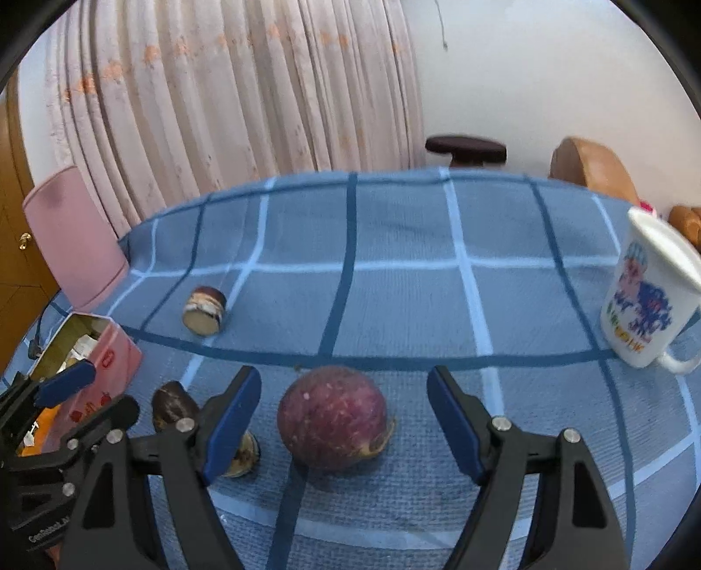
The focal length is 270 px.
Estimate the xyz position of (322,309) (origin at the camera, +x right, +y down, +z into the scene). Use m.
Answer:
(-0.016, 0.007, 0.209)

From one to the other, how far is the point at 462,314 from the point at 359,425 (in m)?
0.120

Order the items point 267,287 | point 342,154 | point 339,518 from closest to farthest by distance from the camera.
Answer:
1. point 339,518
2. point 267,287
3. point 342,154

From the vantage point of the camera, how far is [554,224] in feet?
0.665

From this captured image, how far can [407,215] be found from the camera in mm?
252

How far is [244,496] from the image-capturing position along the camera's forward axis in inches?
4.28

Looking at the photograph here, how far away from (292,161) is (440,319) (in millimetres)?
1299

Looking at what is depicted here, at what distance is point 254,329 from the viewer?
0.204 meters

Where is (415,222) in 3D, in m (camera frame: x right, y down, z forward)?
(0.071, -0.077, 0.249)

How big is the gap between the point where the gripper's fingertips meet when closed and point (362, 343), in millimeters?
51

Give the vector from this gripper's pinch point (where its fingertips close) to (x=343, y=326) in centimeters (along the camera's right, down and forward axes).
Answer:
(0.0, -1.8, 6.3)

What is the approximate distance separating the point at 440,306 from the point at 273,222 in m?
0.200

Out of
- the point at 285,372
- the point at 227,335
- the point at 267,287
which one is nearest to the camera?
the point at 285,372

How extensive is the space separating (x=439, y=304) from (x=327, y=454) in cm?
13.7

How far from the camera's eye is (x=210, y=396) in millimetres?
161

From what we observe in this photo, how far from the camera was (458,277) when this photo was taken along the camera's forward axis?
20.7 centimetres

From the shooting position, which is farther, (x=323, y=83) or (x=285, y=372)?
(x=323, y=83)

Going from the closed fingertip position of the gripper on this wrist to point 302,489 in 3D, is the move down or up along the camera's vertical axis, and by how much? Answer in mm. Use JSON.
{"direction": "down", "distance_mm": 60}

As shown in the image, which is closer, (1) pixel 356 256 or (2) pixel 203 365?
(2) pixel 203 365

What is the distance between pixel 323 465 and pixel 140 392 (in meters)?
0.174

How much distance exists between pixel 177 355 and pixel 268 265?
0.416 feet

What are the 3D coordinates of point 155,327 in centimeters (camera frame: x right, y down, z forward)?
(-19.1, 2.8, 22.7)

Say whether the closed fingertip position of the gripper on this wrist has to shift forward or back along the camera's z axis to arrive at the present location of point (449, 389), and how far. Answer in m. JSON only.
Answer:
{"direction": "back", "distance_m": 0.039}

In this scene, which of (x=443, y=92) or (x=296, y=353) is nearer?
(x=296, y=353)

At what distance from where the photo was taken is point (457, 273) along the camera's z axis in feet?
0.691

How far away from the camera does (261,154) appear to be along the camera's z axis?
3.581 feet

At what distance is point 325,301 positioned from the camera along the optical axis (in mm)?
216
